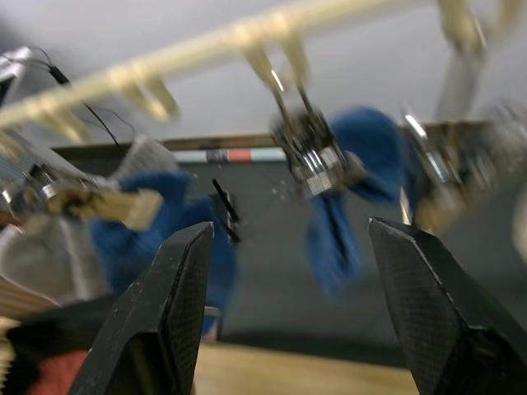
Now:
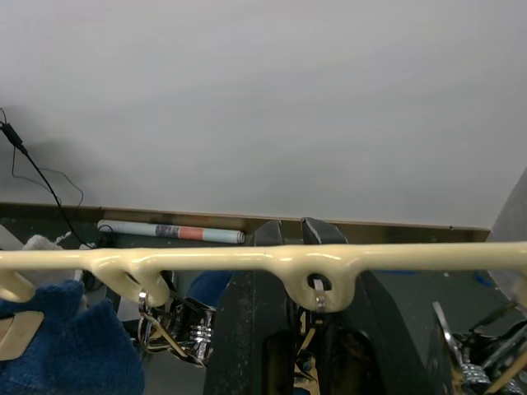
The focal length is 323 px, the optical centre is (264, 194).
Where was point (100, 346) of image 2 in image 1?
moved
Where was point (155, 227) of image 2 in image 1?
[204, 153]
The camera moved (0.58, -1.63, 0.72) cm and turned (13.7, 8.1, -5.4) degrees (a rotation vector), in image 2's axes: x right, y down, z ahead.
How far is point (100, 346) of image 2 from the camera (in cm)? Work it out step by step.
In image 1: it moved, so can't triangulate
Depth by eye: about 16.0 cm
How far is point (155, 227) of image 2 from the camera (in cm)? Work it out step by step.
In image 1: (204, 153)
Lens distortion: small
Without the rotation = (204, 153) rotated by (-13.7, -8.1, 5.4) degrees = (156, 223)
Disparity in y = 223 - 227 = -4 px, too small to triangulate
Depth by eye: about 114.4 cm
